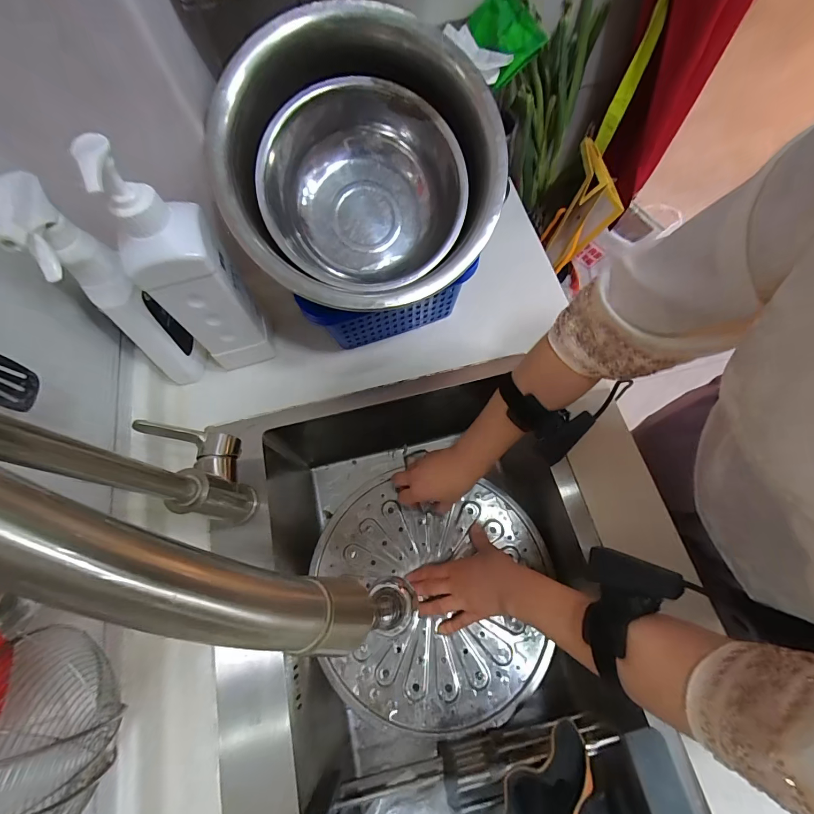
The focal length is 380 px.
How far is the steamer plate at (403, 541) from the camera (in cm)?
51.2
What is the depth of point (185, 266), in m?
0.382
